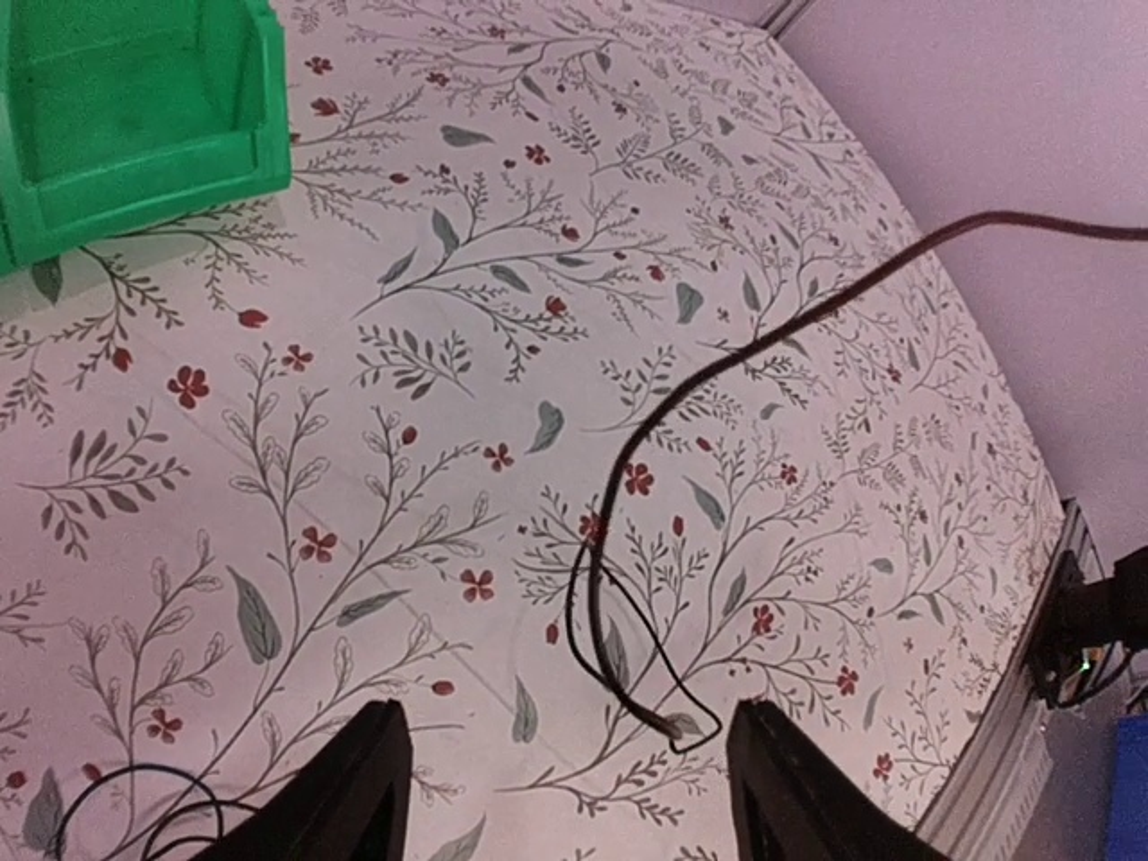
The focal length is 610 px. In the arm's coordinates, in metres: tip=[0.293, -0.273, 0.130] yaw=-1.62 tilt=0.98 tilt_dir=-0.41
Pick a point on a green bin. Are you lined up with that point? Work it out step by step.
Green bin: at (146, 106)
Going straight down, the gripper lands at: (402, 706)
Gap right in the picture: about -0.174 m
Gap up in the picture: about 0.249 m
Picture right, in the arm's axes = (cos(yaw), sin(yaw)) = (cos(-1.62), sin(-1.62)) = (-0.049, -0.999)
Picture up, in the arm's axes = (-sin(yaw), cos(yaw)) = (0.999, -0.049)
Move = gap right * picture right + gap up * picture up = -0.174 * (-0.049, -0.999) + 0.249 * (0.999, -0.049) = (0.257, 0.162) m
Target = tip + move = (0.293, -0.273) + (0.257, 0.162) = (0.550, -0.111) m
Distance to move = sqrt(0.257^2 + 0.162^2) = 0.304 m
Lined up (within 0.02 m)? 0.304 >= 0.02, so no
